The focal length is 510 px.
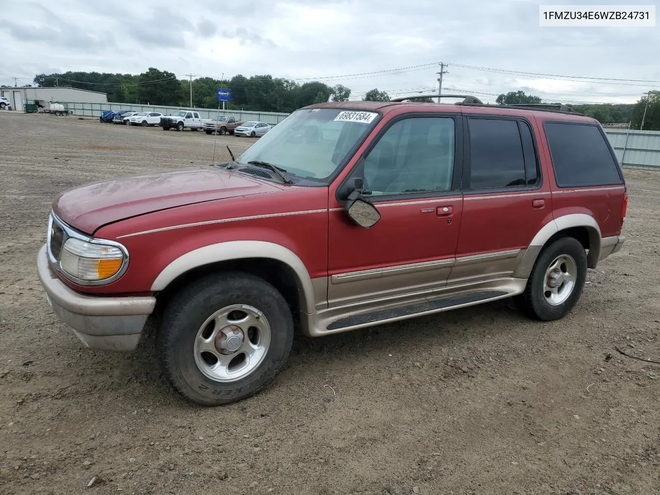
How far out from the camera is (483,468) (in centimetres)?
282

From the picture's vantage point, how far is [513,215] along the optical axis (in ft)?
14.2

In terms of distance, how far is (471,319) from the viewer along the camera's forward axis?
5.01 m

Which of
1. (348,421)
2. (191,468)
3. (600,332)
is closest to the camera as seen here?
(191,468)

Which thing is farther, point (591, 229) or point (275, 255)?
point (591, 229)

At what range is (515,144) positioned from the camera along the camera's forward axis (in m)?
4.43

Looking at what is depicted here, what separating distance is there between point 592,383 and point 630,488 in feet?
3.86

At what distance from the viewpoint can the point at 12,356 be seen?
12.3ft

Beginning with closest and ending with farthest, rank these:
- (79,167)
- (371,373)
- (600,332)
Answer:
(371,373)
(600,332)
(79,167)

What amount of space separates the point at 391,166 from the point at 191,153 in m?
17.9

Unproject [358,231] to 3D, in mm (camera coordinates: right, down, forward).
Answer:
(198, -112, 3525)

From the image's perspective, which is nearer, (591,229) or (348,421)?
(348,421)

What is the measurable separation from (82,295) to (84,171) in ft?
37.7

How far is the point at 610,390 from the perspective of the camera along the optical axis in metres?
3.72

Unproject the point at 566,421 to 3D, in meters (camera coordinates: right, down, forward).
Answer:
(1.54, 1.13, 3.30)

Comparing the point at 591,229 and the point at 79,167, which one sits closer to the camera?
the point at 591,229

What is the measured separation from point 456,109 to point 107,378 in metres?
3.34

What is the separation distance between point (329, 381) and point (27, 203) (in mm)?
7597

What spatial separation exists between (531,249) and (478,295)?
664 mm

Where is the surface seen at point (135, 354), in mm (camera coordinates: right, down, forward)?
(-1488, 820, 3902)

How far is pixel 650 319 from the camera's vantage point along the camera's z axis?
5.05 meters

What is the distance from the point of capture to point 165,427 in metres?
3.05

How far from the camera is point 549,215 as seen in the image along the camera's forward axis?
4566 millimetres
